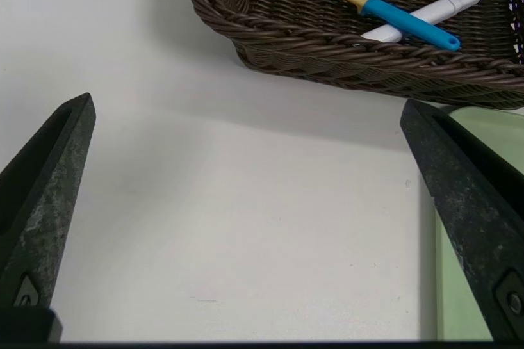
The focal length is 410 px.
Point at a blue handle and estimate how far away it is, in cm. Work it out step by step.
Position in the image: (393, 15)
Edges: (364, 4), (460, 46)
Size in the image = √((460 - 364)² + (46 - 4)²) = 105 px
Real size ≈ 7.7 cm
Depth = focal length · real size / size in the image = 410 · 7.7 / 105 = 30.1 cm
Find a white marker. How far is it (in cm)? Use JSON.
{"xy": [450, 5], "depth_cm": 33.6}
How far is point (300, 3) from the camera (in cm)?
35.3
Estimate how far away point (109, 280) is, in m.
0.272
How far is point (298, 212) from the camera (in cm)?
29.3
